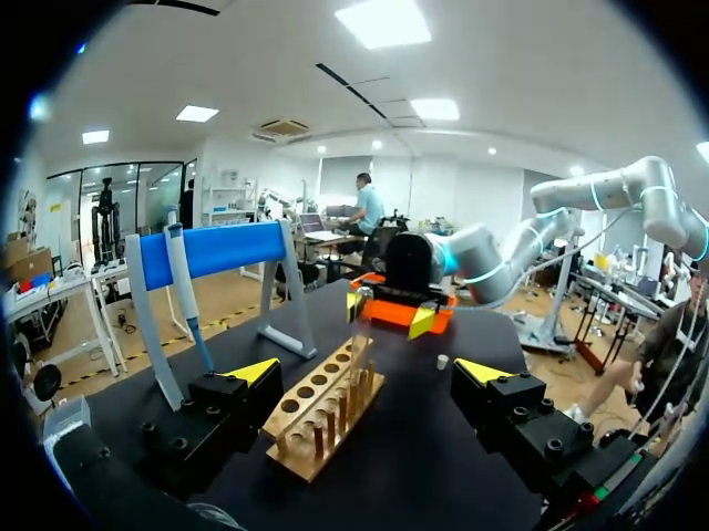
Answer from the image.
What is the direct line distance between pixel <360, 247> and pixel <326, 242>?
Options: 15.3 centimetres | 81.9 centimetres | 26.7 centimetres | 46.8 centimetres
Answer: 81.9 centimetres
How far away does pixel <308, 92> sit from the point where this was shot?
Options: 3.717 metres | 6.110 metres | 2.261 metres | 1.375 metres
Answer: 2.261 metres
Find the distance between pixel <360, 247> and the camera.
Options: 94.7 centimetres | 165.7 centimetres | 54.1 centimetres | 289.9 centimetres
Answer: 289.9 centimetres
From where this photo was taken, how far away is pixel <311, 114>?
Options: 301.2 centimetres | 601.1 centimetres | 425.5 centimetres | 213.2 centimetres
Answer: 301.2 centimetres
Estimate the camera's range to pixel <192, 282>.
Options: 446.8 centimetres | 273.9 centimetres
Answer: 273.9 centimetres
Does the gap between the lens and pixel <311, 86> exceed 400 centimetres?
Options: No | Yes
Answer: No
